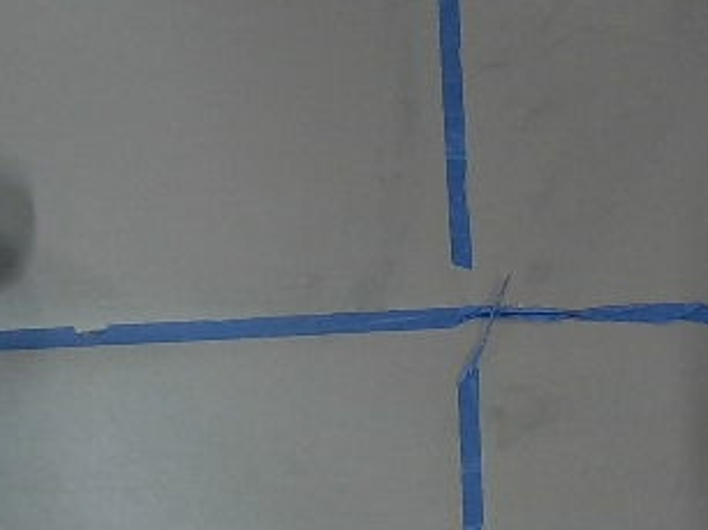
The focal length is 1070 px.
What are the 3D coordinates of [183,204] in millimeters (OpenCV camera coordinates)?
(-82, -29, 522)

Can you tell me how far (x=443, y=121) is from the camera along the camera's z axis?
518mm

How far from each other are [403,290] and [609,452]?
12.5cm

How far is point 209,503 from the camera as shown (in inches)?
20.21

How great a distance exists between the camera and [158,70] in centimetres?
52.6

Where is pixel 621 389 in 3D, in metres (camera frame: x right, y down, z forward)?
(0.127, 0.060, 0.507)

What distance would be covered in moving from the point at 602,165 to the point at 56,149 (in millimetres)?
262

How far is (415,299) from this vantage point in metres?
0.514

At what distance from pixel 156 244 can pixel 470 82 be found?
0.555ft

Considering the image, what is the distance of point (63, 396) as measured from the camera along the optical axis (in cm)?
52.0

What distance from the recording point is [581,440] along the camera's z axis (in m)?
0.506

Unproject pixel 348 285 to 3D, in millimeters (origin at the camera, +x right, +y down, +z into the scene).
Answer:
(-3, 10, 516)

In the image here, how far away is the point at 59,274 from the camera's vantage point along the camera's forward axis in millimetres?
523

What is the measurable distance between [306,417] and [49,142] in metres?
0.182

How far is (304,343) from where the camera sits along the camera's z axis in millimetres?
515

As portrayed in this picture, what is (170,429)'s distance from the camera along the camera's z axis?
0.516 metres

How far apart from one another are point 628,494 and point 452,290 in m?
0.129

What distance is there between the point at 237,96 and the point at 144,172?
5.8 centimetres
